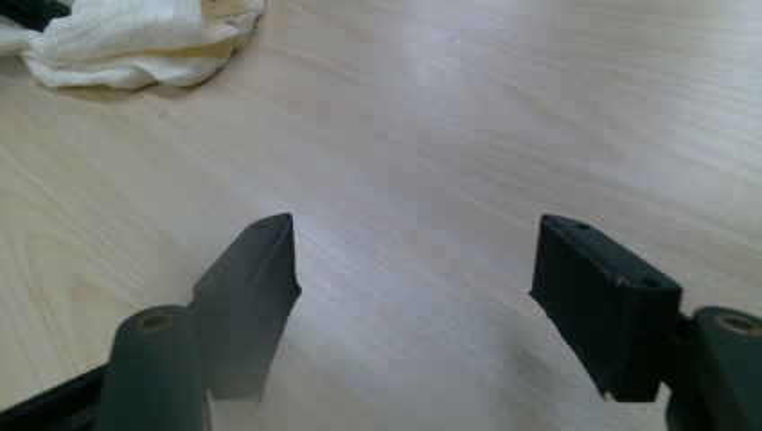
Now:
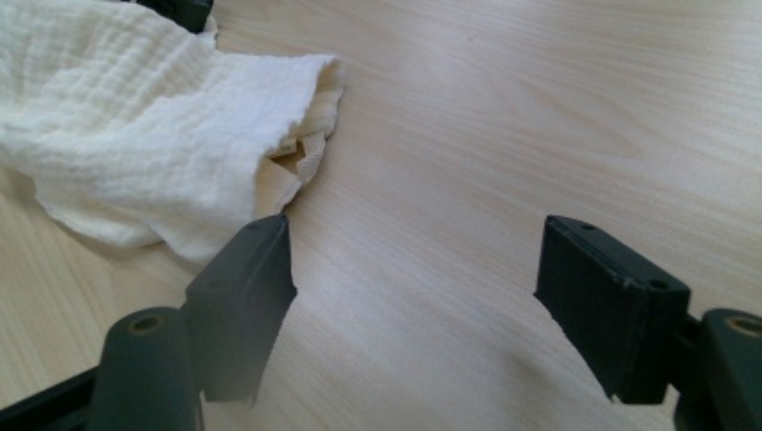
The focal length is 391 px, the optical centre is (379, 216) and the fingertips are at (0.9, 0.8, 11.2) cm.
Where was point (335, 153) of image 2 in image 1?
[308, 161]
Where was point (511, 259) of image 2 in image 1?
[490, 271]
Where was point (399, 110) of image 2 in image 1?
[376, 115]
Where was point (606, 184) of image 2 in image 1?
[587, 192]
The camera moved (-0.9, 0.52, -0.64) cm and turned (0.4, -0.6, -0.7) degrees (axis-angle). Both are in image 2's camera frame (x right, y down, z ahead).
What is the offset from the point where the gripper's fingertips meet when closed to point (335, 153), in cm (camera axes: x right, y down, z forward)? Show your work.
Match in image 1: (308, 161)
Lens distortion: small
Without the rotation = (308, 161) rotated by (-0.4, 0.6, 0.7) degrees = (313, 163)
Disparity in x = 313 - 335 = -22 px
Pixels from centre = 313 - 379 = -66 px
Depth = (focal length · move right - pixels from centre · move ahead) / disparity = (391 · (-0.9) - (-66) · (-0.64)) / (-22) = (-351.9 - 42.24) / (-22) = -394.14 / (-22) = 17.9 cm
Right of the camera = (x - centre x) · depth / focal length = (335 - 379) · 17.9 / 391 = -2.0 cm
Down from the camera = (y - centre y) · depth / focal length = (153 - 216) · 17.9 / 391 = -2.9 cm
Offset = (right, down, depth) - fingertips = (-2.0, -2.9, 17.9) - (0.9, 0.8, 11.2) = (-2.9, -3.7, 6.7) cm
Between the fingers? no
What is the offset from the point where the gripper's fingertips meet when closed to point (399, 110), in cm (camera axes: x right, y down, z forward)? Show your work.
Match in image 1: (376, 115)
Lens distortion: small
Without the rotation = (376, 115) rotated by (-0.4, 0.6, 0.7) degrees = (381, 118)
Disparity in x = 381 - 399 = -18 px
Pixels from centre = 381 - 379 = 2 px
Depth = (focal length · move right - pixels from centre · move ahead) / disparity = (391 · (-0.9) - 2 · (-0.64)) / (-18) = (-351.9 - (-1.28)) / (-18) = -350.62 / (-18) = 19.5 cm
Right of the camera = (x - centre x) · depth / focal length = (399 - 379) · 19.5 / 391 = 1.0 cm
Down from the camera = (y - centre y) · depth / focal length = (110 - 216) · 19.5 / 391 = -5.3 cm
Offset = (right, down, depth) - fingertips = (1.0, -5.3, 19.5) - (0.9, 0.8, 11.2) = (0.1, -6.1, 8.3) cm
Between the fingers? no
